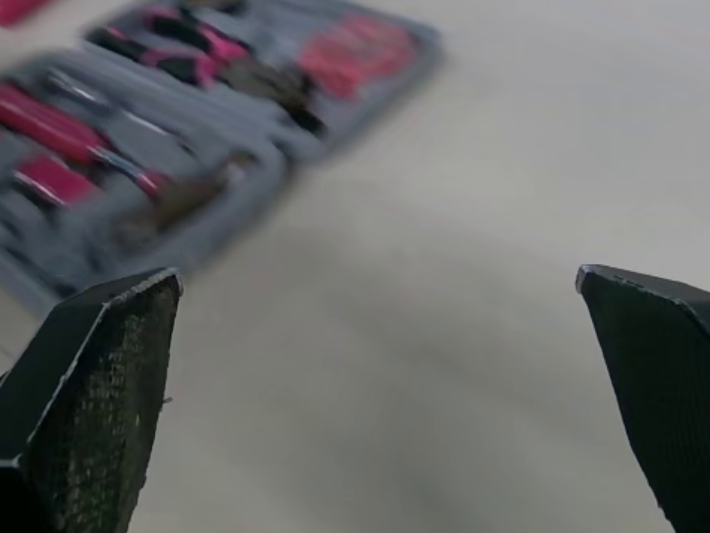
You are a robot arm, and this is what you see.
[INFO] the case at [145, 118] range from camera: 29 cm
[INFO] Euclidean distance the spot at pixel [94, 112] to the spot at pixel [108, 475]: 28 cm
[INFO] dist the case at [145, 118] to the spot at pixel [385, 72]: 12 cm
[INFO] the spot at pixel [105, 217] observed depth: 25 cm
